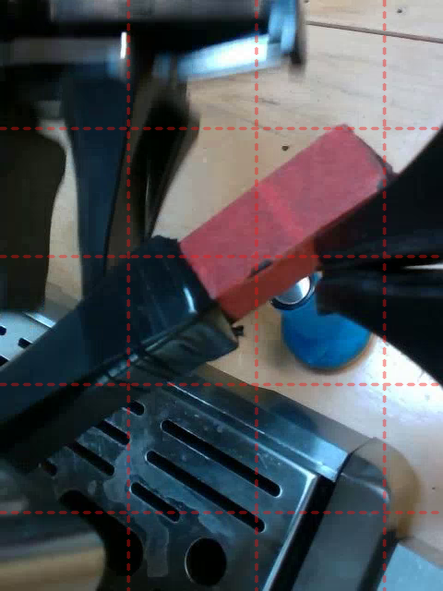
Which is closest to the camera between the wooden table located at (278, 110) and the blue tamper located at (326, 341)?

The blue tamper.

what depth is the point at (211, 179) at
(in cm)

38.4 centimetres.

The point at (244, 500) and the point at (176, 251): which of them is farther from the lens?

The point at (244, 500).

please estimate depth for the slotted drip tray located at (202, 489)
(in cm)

25.4 centimetres.

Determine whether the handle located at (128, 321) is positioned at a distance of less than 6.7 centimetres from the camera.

No.

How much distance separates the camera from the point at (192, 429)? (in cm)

26.6 centimetres.

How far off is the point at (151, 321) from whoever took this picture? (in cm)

14.0 centimetres.

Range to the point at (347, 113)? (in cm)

35.7 centimetres.

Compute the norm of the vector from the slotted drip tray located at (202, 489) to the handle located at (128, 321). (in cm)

13.9 centimetres.

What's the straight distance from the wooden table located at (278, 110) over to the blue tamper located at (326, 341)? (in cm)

17.3 centimetres.

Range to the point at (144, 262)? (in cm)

14.5 centimetres.

